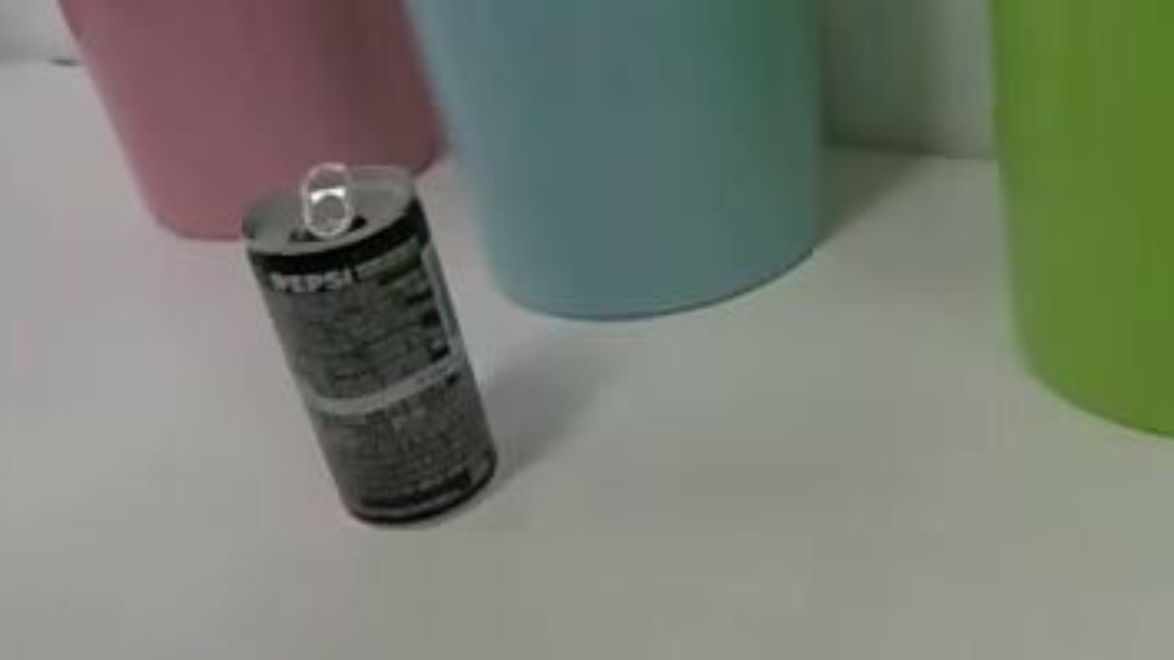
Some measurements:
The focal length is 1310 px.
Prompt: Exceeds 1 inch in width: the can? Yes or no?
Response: yes

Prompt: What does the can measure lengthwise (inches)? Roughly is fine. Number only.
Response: 4

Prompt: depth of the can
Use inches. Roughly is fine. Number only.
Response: 15

